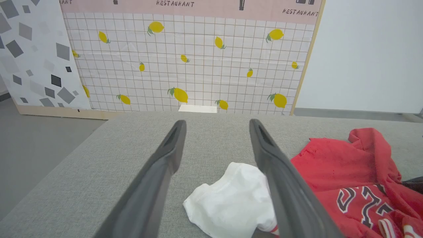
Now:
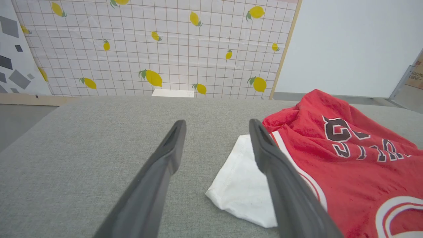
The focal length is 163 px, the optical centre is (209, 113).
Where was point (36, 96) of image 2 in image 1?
[78, 110]
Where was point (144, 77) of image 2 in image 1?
[172, 94]
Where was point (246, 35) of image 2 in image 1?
[266, 55]
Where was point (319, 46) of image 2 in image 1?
[339, 63]
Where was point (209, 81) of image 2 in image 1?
[231, 98]
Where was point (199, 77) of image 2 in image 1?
[221, 94]
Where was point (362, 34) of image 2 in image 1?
[383, 50]
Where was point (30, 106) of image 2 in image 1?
[72, 119]
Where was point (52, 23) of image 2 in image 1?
[98, 49]
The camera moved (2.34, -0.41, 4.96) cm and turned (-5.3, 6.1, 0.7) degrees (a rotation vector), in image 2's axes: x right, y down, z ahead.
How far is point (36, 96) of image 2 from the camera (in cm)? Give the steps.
Same point in image 1: (78, 110)
Lens distortion: too large to triangulate
Depth by eye ≈ 81.7 cm
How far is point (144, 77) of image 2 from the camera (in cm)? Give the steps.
Same point in image 1: (172, 94)
Lens distortion: small
Without the rotation = (172, 94) rotated by (5.3, -6.1, -0.7) degrees = (152, 78)
Disparity in x = 152 − 144 = 8 px, too small to triangulate
Depth by eye ≈ 80.2 cm
